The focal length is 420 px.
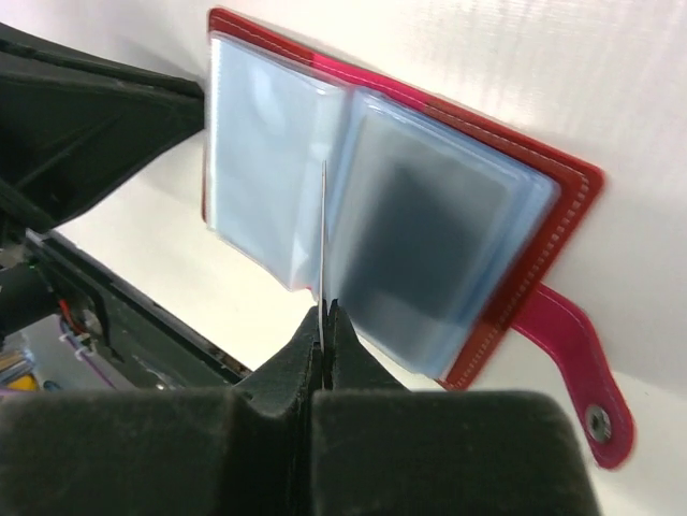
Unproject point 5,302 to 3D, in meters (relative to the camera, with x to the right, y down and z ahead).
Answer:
(-0.330, 0.041, 0.403)

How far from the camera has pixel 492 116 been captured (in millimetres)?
125

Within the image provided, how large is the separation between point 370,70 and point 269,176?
6.1 centimetres

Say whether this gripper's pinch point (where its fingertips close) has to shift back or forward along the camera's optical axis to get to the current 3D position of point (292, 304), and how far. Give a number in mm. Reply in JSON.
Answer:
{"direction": "forward", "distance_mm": 74}

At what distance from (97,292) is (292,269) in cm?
28.6

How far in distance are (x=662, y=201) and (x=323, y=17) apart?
0.385 ft

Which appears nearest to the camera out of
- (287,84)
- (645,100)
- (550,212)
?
(645,100)

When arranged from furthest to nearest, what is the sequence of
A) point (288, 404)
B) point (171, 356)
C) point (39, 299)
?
point (39, 299) → point (171, 356) → point (288, 404)

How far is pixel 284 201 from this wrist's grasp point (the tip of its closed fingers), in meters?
0.056

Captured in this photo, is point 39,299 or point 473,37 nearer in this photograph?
point 473,37

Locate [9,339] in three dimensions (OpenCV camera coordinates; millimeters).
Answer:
(-559, 130, 690)

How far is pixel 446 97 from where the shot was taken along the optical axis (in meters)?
0.130

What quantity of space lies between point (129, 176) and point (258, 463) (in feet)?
0.564

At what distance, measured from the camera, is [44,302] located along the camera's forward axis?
0.430 metres

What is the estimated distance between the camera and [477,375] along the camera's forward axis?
0.164m

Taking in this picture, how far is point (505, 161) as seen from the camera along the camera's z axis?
0.122 meters

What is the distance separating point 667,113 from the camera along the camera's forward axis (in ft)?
0.330

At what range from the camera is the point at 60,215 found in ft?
0.574

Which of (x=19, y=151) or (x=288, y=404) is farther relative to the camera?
(x=19, y=151)

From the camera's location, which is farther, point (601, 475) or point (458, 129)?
point (601, 475)

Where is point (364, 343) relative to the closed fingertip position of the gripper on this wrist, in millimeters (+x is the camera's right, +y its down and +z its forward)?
(15, 20, 54)

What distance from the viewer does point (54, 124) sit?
157mm

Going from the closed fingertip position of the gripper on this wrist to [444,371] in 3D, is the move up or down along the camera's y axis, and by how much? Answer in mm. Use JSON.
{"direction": "down", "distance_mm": 24}

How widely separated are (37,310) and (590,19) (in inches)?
20.10

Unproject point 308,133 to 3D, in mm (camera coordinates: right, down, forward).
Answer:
(-14, -47, 155)

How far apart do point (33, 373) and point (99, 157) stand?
0.854 m

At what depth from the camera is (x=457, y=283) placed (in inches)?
5.69
